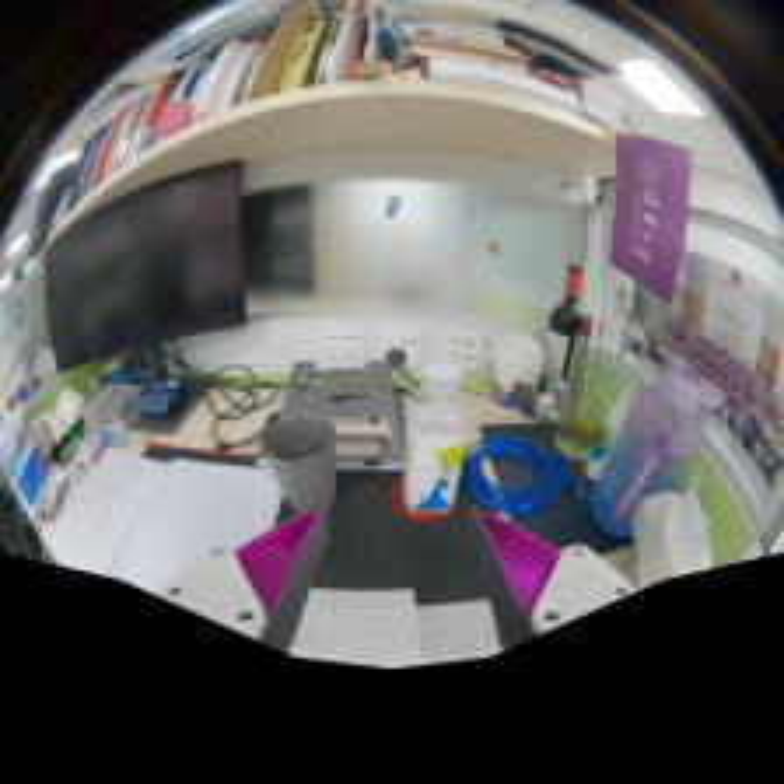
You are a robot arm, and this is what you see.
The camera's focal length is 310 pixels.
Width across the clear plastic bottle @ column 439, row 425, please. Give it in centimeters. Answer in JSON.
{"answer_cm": 5.4}

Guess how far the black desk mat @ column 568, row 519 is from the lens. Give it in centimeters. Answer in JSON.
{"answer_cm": 31.8}

